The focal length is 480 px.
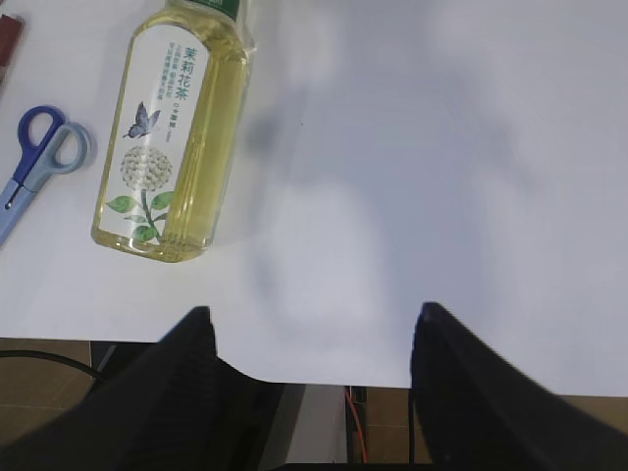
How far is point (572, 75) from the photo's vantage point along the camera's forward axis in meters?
0.297

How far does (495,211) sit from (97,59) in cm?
28.2

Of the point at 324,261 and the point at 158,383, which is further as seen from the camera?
the point at 324,261

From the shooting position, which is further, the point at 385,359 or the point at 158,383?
the point at 385,359

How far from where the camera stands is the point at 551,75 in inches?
11.75

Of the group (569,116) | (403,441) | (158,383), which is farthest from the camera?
(403,441)

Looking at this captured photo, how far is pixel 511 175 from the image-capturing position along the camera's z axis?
304 millimetres

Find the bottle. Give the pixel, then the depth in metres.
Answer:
(178,137), 0.263 metres

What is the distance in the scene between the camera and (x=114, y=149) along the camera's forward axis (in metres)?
0.269

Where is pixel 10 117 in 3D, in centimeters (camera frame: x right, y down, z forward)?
(-21.2, -6.9, 33.7)

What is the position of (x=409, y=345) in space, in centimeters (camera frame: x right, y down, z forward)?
(6.2, 8.4, 31.7)

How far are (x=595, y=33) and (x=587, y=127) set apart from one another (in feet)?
0.184

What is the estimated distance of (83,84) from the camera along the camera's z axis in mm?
330

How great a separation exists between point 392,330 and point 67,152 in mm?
252

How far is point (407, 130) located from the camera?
30.9cm

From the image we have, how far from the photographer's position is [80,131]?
326 millimetres

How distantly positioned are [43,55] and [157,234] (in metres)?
0.169

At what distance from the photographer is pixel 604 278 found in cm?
30.2
